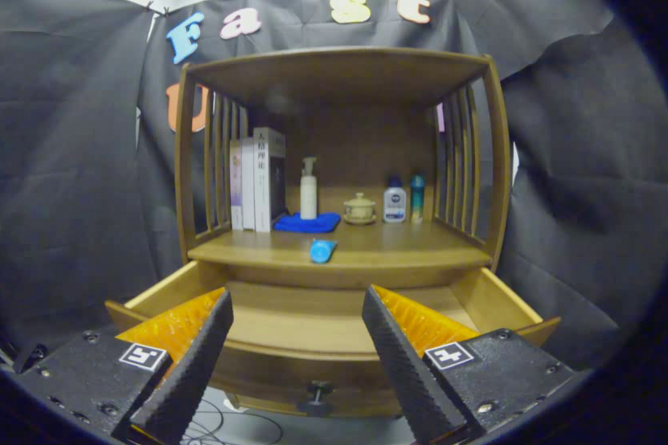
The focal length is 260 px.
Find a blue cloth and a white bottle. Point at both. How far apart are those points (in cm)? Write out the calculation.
Blue cloth: pixel (288, 223), depth ≈ 59.5 cm
White bottle: pixel (310, 159), depth ≈ 67.8 cm
Offset in the image plane ≈ 18.9 cm
Depth offset = 67.8 - 59.5 = 8.3 cm
Total distance = √(offset in the image plane² + depth offset²) = √(18.9² + 8.3²) = 20.6 cm
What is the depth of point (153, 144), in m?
1.115
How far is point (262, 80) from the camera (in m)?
0.505
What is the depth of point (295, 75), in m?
0.480
